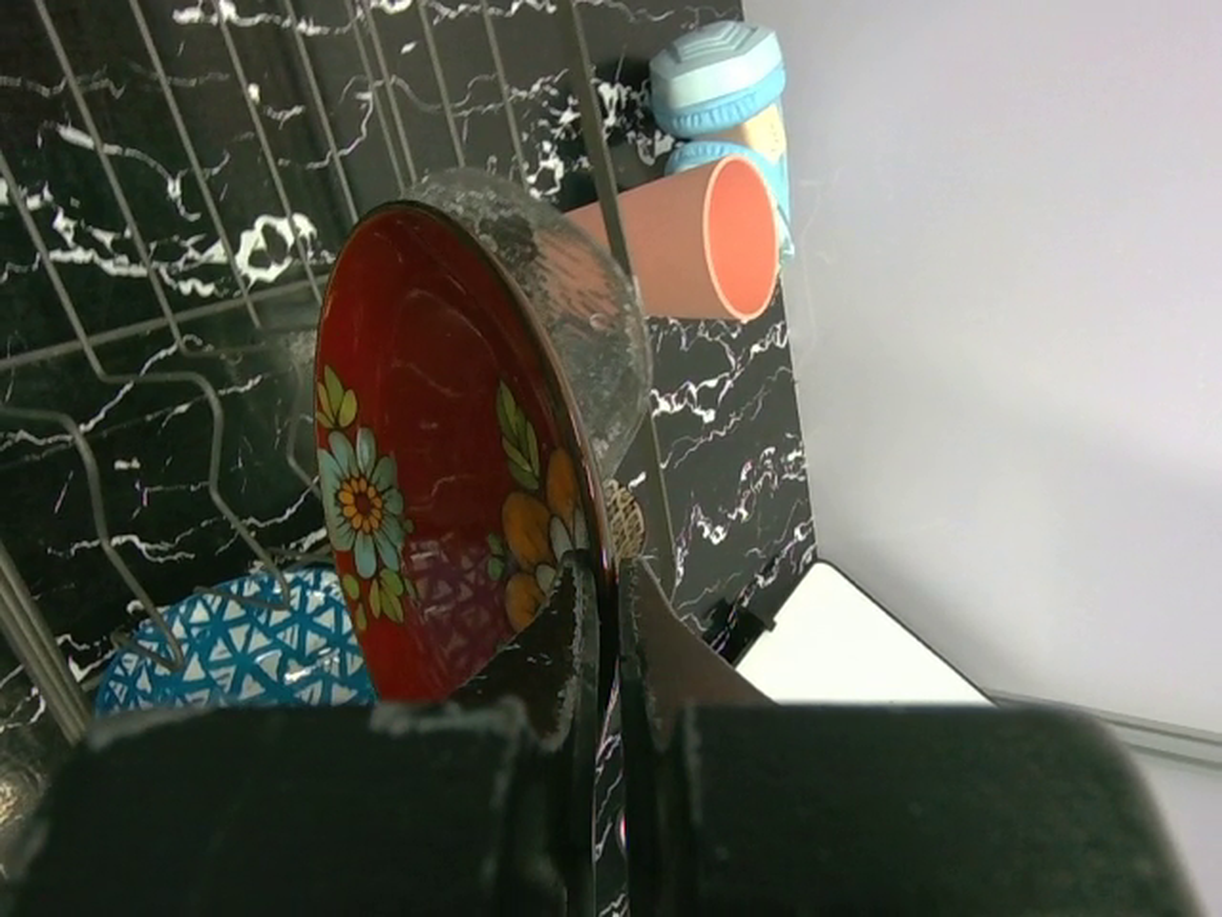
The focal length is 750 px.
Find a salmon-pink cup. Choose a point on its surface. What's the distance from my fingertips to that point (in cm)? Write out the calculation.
Where the fingertips would meet: at (609, 564), depth ≈ 14.9 cm
Salmon-pink cup: at (701, 224), depth ≈ 37.1 cm
Forward = object depth - fingertip depth = 37.1 - 14.9 = 22.2 cm
Right of the fingertips ≈ 4.3 cm
Down from the fingertips ≈ -14.0 cm
Straight-line distance = √(forward² + right² + down²) = √(22.2² + 4.3² + (-14.0)²) = 26.6 cm
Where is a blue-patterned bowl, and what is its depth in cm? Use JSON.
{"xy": [252, 654], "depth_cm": 28.2}
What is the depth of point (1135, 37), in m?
0.522
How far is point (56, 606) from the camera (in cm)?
26.6
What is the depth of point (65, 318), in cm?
26.4
